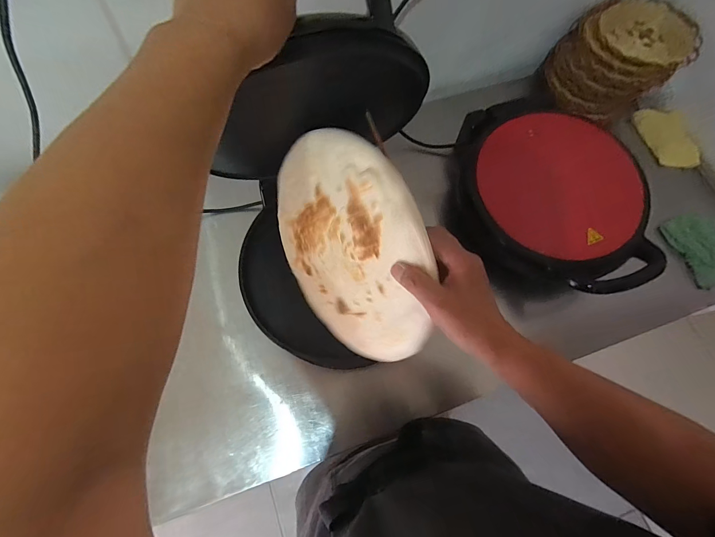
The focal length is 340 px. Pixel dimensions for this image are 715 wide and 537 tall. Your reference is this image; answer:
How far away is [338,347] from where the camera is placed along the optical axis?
1.720 feet

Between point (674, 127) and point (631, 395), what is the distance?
68.8 cm

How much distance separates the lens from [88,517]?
11.5 centimetres

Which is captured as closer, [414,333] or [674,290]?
[414,333]

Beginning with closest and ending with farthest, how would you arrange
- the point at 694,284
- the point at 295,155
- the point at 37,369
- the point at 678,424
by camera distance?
1. the point at 37,369
2. the point at 678,424
3. the point at 295,155
4. the point at 694,284

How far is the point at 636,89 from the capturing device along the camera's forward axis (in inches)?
26.49

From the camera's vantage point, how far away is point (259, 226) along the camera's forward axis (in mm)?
581

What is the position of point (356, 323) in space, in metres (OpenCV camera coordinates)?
(-0.002, 0.076, 0.474)

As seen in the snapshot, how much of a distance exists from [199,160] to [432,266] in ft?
0.729

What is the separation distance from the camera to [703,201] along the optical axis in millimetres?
713

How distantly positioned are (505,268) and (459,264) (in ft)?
1.051

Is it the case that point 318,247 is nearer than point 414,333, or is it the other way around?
point 414,333

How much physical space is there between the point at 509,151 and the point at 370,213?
1.536 ft

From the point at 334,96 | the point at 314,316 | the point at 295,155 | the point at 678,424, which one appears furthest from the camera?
the point at 314,316

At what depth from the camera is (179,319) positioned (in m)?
0.167

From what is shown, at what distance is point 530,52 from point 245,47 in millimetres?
844

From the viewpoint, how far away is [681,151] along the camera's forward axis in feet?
2.297

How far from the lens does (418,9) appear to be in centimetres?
78.1

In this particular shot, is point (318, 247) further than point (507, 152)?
No

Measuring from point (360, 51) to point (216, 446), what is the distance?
0.572 metres

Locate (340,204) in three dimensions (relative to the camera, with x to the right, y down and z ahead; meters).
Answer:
(-0.019, -0.073, 0.394)

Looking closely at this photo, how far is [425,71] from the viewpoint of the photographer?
0.397 meters

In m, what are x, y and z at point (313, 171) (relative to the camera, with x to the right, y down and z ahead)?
(-0.053, -0.117, 0.412)
